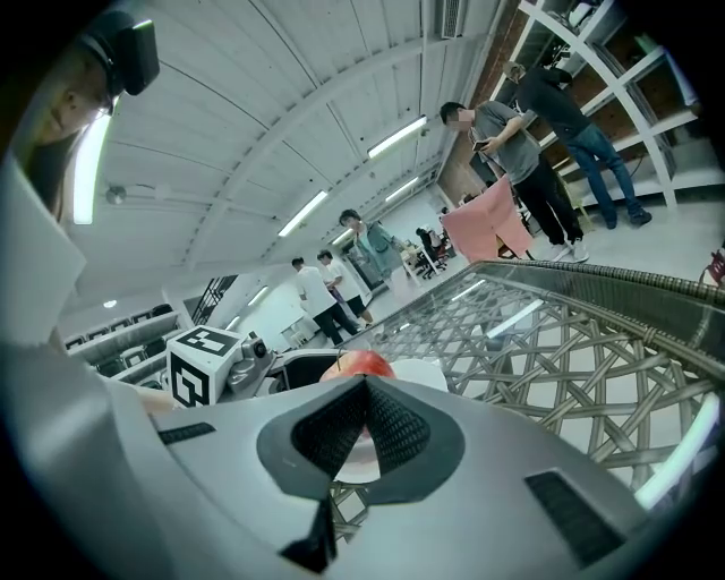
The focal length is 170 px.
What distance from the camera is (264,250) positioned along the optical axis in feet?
12.559

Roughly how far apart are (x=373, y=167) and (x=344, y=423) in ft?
13.361

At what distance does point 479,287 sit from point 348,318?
7.989 ft

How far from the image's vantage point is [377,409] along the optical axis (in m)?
0.089

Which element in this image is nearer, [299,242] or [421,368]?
[421,368]

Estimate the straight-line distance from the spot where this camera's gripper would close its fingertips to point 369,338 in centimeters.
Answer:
36.9

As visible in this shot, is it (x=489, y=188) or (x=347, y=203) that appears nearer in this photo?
(x=489, y=188)

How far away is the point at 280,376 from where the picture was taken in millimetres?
179

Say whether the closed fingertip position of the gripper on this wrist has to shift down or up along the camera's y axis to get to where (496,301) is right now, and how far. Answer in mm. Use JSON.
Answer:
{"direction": "up", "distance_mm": 35}

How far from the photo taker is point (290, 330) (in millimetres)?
4619

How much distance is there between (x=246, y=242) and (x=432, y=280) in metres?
4.020

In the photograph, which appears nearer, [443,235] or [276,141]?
[276,141]

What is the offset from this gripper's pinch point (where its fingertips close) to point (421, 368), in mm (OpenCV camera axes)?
(70, 36, 72)

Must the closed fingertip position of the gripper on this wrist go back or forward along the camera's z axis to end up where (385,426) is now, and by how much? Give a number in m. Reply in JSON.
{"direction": "back", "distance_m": 0.024}

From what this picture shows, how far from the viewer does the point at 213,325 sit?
4362 millimetres

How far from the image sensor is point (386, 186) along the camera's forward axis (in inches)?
181.11

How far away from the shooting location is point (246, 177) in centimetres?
161.9

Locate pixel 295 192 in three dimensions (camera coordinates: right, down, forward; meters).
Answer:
(-1.320, -1.814, 2.778)

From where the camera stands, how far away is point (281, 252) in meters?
4.195

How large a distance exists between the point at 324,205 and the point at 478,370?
160.02 inches

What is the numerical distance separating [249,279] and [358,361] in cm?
523.2

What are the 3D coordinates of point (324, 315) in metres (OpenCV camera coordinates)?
(-0.628, 0.383, 2.505)

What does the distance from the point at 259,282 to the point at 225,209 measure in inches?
113.73

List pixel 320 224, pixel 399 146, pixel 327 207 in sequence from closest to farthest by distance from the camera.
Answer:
pixel 399 146 < pixel 327 207 < pixel 320 224

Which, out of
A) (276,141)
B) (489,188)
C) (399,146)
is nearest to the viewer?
(489,188)

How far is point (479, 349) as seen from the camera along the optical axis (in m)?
0.170

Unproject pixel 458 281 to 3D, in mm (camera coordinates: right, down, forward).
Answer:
(227, -21, 394)
